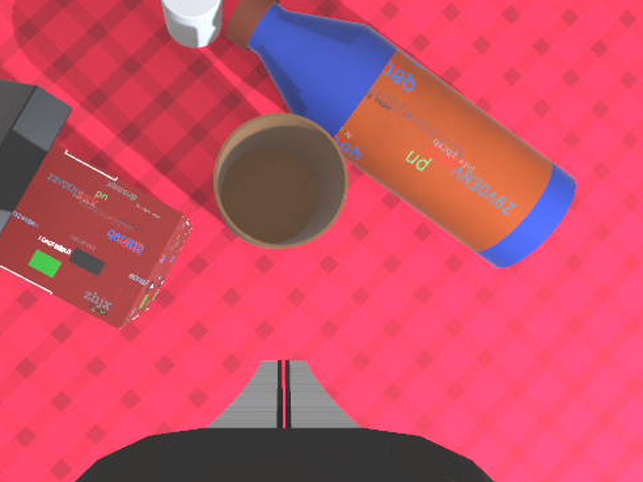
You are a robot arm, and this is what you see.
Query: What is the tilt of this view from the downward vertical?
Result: 10 degrees
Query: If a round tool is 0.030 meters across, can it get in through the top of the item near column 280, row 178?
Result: Yes
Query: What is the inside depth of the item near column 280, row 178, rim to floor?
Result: 0.064 meters
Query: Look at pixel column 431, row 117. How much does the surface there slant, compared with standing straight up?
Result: 87 degrees
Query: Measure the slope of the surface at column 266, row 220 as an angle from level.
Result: 0 degrees
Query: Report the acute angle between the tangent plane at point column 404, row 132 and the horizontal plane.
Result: 23 degrees
